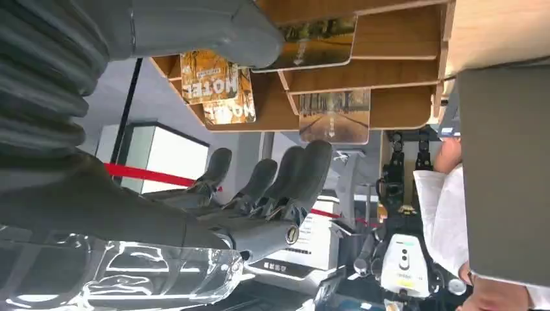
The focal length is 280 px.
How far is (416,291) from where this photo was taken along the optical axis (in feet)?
5.960

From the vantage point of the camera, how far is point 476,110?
0.300m

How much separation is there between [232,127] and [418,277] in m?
1.978

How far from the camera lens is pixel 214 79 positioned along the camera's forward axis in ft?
0.663

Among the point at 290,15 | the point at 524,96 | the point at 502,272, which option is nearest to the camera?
the point at 290,15

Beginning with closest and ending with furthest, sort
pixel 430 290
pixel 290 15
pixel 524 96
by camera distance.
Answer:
pixel 290 15, pixel 524 96, pixel 430 290

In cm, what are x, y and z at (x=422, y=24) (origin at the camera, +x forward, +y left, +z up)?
(15.9, -8.4, 7.6)

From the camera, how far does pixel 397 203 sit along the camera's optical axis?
2.052 meters

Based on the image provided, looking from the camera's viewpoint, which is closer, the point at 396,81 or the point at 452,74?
the point at 396,81

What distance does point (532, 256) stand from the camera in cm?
21.3

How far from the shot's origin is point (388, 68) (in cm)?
17.4

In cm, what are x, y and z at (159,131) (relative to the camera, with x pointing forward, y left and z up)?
(351.0, 145.7, 33.2)

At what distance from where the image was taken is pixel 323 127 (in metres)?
0.209

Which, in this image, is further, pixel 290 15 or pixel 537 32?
pixel 537 32

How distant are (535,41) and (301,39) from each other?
292mm

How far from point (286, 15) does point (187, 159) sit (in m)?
3.765

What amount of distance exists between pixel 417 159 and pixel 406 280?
0.974m

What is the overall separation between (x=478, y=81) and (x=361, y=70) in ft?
0.752

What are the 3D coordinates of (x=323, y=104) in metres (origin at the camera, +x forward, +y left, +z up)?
(0.206, -0.035, 0.039)

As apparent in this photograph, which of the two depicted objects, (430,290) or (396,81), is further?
(430,290)

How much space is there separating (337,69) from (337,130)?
0.143 ft

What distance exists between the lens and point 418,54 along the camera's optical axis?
15.5cm

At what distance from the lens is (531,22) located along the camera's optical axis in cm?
26.5
